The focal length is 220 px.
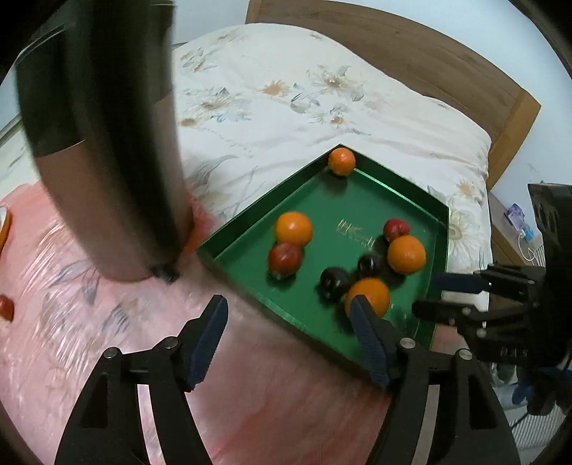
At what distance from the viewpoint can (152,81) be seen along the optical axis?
8.7 centimetres

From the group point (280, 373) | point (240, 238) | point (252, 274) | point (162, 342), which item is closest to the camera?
point (162, 342)

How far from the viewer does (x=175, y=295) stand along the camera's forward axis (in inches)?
6.93

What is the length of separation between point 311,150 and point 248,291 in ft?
0.913

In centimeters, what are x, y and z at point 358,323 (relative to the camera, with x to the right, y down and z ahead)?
(3.4, 3.9, 9.6)

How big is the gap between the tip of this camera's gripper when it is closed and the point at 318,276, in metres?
0.087

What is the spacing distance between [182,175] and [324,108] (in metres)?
0.439

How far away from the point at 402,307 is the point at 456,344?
8.8 centimetres

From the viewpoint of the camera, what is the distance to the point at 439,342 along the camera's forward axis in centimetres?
17.3

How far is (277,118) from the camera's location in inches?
15.92

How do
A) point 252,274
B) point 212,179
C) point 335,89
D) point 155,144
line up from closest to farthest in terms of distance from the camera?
1. point 155,144
2. point 252,274
3. point 212,179
4. point 335,89

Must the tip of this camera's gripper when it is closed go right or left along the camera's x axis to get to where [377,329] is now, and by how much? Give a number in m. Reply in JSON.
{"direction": "right", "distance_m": 0.038}

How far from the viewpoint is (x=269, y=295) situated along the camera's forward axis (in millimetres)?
193

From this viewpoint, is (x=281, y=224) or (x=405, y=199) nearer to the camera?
(x=281, y=224)

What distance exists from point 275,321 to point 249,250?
82 mm

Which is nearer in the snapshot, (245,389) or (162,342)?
(162,342)

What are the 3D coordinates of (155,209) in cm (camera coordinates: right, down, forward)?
(-10.1, -2.4, 14.5)

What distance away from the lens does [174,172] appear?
161 millimetres

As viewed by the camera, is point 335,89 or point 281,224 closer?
point 281,224

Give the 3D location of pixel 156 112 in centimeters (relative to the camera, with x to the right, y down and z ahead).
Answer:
(-8.6, -8.4, 10.7)

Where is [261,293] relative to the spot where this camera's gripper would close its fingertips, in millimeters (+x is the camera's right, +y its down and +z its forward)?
(-23, 12, 62)

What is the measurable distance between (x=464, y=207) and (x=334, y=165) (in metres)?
0.294

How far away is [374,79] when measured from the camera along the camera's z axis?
541 mm

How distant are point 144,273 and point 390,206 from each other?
0.332 meters

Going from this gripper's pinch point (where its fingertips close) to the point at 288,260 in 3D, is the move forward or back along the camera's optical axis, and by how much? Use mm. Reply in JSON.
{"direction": "forward", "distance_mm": 56}

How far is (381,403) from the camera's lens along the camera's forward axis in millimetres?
135

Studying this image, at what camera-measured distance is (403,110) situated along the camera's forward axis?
0.499 meters
